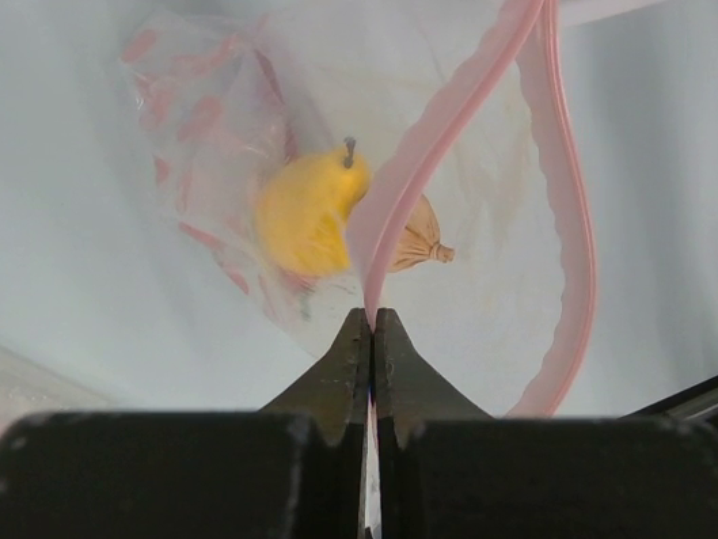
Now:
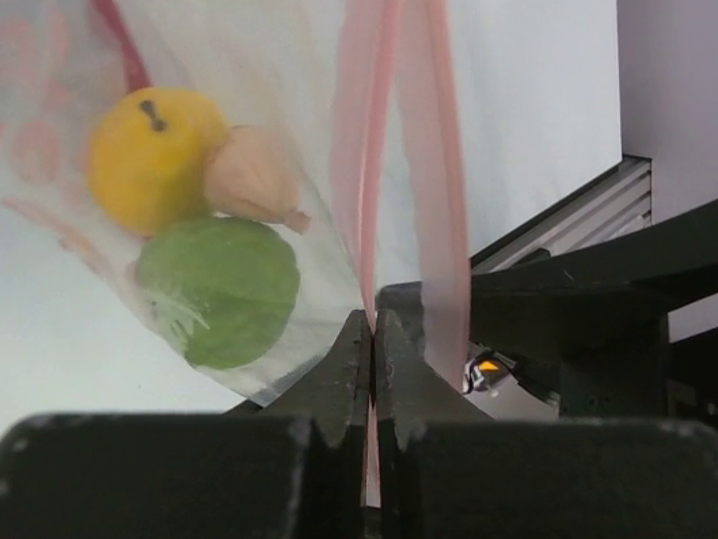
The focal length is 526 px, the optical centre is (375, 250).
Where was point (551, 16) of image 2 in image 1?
out of view
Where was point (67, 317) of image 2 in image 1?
hidden
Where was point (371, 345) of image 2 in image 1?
on the gripper
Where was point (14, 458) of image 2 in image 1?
on the gripper
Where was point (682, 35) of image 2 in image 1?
out of view
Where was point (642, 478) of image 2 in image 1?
on the gripper
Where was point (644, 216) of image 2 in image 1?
out of view
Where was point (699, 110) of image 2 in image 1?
out of view
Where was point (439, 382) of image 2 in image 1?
on the gripper
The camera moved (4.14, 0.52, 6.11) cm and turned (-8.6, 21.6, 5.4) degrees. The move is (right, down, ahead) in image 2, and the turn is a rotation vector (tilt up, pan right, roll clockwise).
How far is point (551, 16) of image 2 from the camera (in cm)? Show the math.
Match in image 1: out of view, so can't triangulate
Depth by eye ≈ 52.5 cm
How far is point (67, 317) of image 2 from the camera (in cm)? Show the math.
Match in image 1: hidden, so can't triangulate
Depth by eye ≈ 34.7 cm
